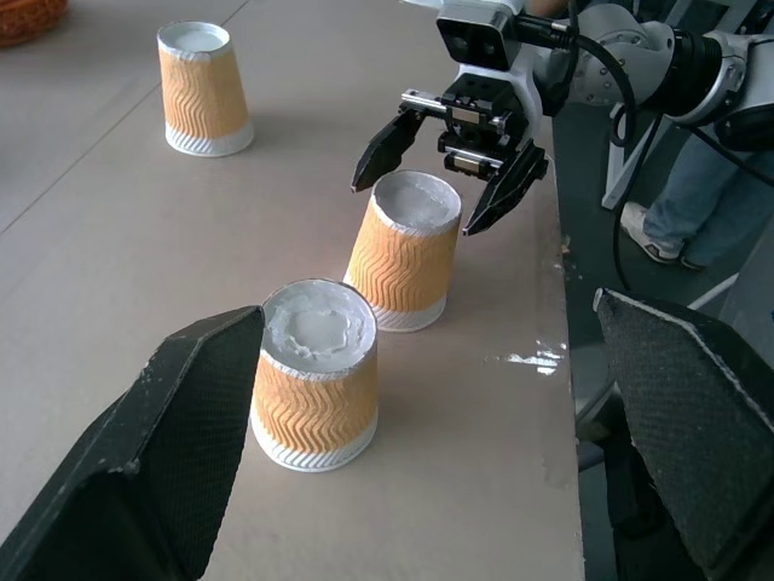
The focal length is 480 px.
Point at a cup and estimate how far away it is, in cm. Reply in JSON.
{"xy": [206, 108], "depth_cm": 35.8}
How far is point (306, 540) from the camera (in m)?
0.229
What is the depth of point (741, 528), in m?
0.062
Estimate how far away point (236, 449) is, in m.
0.083
